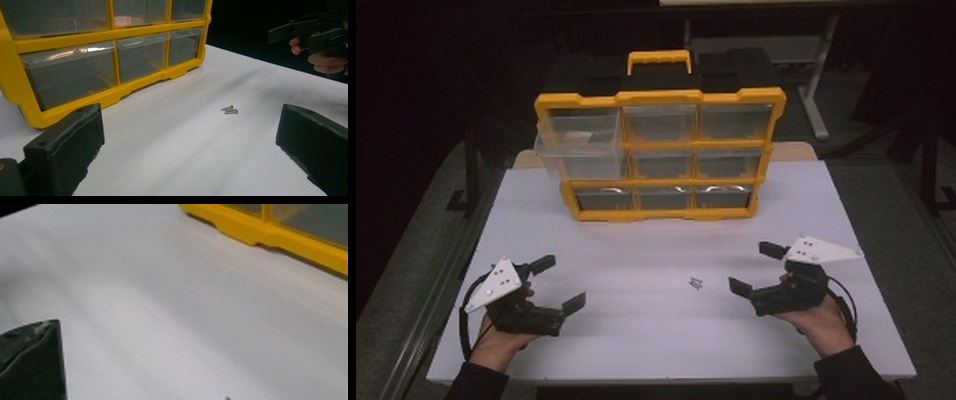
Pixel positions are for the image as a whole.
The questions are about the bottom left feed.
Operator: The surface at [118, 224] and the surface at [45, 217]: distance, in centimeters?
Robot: approx. 12cm
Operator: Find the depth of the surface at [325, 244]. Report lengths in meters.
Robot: approx. 0.31m
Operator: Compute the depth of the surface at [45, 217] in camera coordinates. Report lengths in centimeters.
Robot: approx. 54cm
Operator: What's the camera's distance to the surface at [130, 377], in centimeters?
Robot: approx. 27cm
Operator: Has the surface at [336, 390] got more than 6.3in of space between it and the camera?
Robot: yep
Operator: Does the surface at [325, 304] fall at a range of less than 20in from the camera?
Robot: yep
